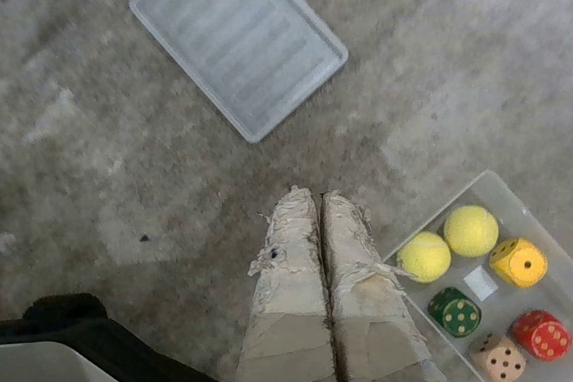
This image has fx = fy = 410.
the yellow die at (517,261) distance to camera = 50 centimetres
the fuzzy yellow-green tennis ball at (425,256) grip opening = 6 centimetres
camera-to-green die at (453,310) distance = 50 centimetres
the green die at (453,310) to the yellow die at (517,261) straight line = 10 centimetres
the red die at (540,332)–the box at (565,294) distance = 6 centimetres
